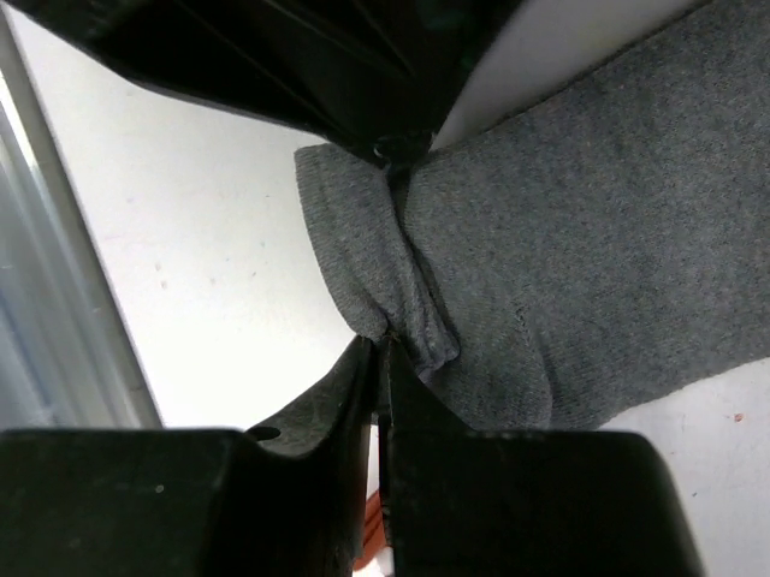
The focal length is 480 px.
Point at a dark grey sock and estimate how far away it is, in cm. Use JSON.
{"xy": [586, 243], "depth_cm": 12.5}
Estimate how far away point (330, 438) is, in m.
0.07
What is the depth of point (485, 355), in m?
0.14
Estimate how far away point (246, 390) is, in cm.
20.3
